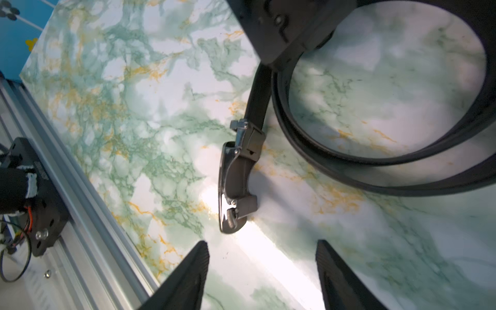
Robot, is the black belt under 4.8 cm from your finger tips? Yes or no?

no

What's the lateral misalignment of the dark metal buckle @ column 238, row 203 relative to the jaws, in cm?

left 1.5 cm

Along the approach axis only, how far from the fingertips to the dark metal buckle, in cm?

around 4.3 cm

